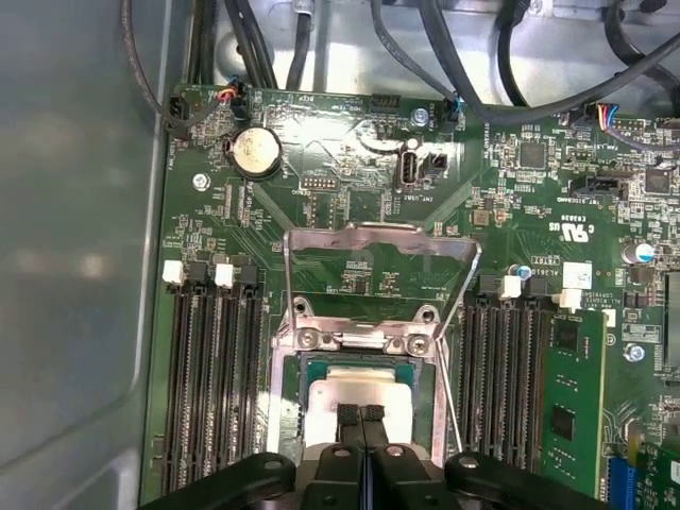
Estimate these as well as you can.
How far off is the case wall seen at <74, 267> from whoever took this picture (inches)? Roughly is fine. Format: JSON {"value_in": 5}
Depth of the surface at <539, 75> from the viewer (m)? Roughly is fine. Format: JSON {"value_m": 0.20}
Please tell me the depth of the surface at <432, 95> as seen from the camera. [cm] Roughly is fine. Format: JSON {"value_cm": 20}
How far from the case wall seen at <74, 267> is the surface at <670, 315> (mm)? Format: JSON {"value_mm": 234}
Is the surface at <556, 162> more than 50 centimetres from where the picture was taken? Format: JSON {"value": false}
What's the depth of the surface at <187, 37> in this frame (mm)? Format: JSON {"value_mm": 200}
